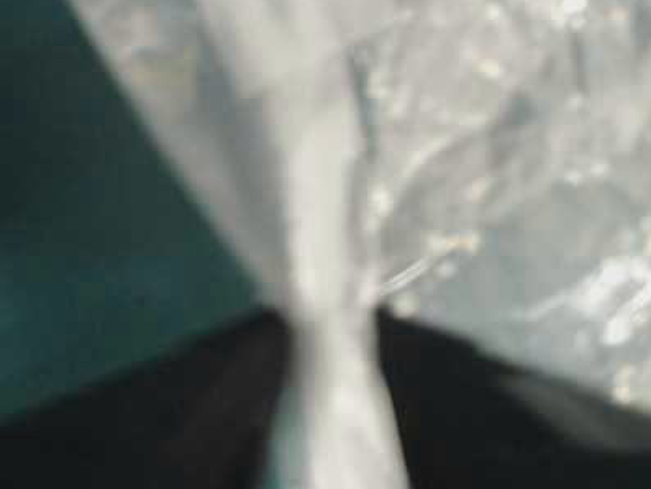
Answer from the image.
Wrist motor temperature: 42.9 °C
Input: Need depth of the bag near column 574, row 135 from the camera. I need it in meters.
Output: 0.198 m
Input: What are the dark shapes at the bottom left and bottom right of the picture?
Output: They look like the black fingers of a gripper.
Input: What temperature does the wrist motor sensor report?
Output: 42.9 °C
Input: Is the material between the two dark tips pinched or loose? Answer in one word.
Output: Pinched
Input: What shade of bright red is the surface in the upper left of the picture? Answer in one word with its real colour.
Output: Teal
Input: How far does pixel column 82, row 184 lie from the point of view of this shot (meters)?
Output: 0.144 m
